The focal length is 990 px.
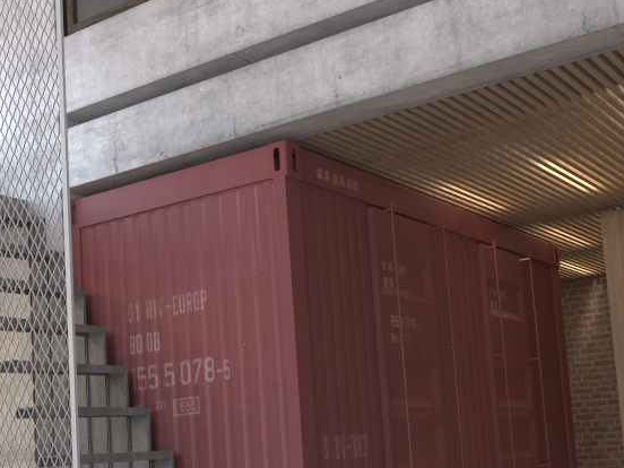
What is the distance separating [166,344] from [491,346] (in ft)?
10.2

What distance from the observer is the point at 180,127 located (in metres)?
6.60

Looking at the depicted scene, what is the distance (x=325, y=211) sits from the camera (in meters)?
6.60

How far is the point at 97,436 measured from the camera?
21.8 feet

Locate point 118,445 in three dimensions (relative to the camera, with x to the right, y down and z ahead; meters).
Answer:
(-1.31, 1.43, 6.52)

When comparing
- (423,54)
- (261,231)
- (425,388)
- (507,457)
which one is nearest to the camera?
(423,54)

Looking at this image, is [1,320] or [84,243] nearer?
[1,320]

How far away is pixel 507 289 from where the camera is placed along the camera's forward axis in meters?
9.01

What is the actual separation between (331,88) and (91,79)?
2065 mm

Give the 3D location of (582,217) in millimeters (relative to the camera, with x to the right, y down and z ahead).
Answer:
(2499, -134, 9480)

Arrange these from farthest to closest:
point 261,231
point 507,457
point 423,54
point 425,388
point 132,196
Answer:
1. point 507,457
2. point 425,388
3. point 132,196
4. point 261,231
5. point 423,54

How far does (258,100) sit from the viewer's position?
20.6 feet

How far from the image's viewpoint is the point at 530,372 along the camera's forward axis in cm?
911

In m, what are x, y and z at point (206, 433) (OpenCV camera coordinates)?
(-0.68, 1.28, 6.26)

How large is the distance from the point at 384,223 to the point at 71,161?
7.53 ft

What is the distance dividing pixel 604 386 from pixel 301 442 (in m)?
7.82

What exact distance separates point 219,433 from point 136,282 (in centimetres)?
127

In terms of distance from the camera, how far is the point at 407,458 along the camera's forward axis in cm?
694

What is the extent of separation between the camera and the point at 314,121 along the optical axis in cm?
614

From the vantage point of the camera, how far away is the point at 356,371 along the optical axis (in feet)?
21.6

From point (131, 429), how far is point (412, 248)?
8.17 feet

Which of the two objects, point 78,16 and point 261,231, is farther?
point 78,16

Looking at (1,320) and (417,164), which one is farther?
(417,164)
